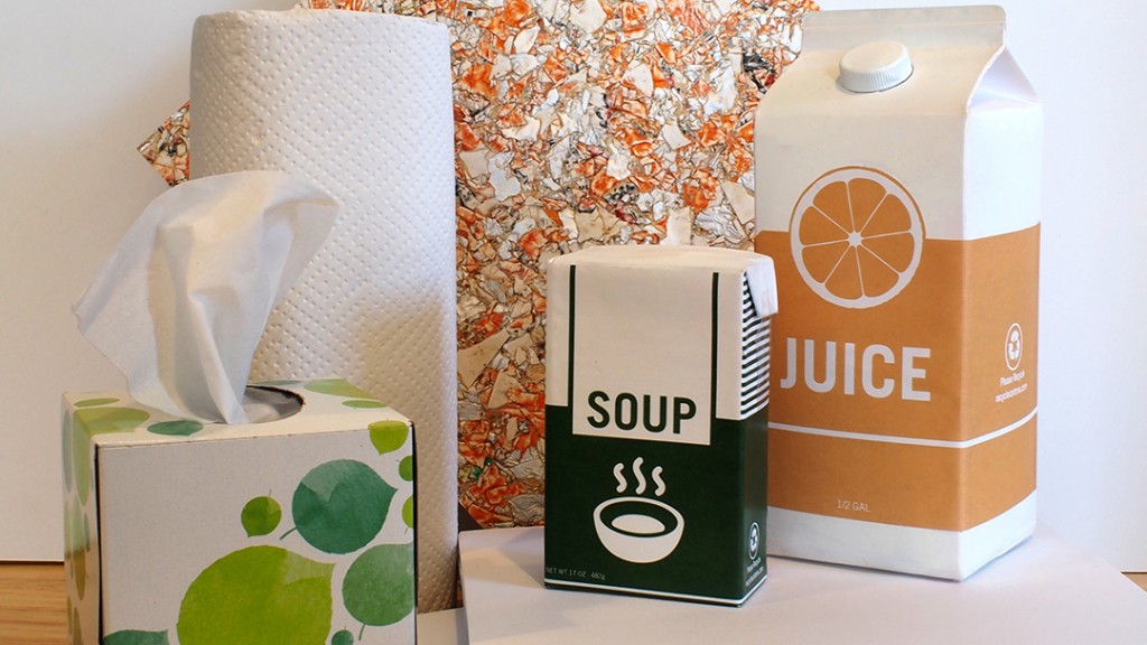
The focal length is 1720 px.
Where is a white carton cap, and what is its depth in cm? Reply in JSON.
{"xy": [875, 66], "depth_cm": 75.0}
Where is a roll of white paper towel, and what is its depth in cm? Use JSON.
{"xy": [380, 230], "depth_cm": 77.4}
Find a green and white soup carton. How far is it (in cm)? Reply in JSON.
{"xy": [659, 421], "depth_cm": 72.6}
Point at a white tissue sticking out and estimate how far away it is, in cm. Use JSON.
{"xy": [202, 286], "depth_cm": 64.8}
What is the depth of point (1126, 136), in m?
1.004
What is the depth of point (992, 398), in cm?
76.1
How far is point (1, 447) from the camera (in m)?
0.982
